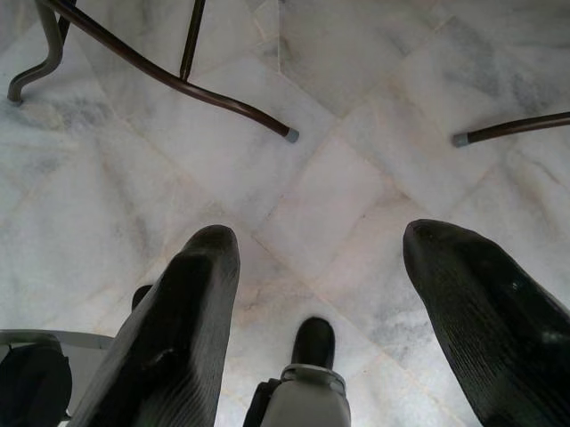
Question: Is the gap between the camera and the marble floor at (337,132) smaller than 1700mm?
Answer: Yes.

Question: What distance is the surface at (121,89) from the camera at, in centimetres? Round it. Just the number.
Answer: 77

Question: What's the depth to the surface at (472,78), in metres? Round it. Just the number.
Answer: 0.72

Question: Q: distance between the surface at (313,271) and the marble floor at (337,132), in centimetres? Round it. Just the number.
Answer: 28

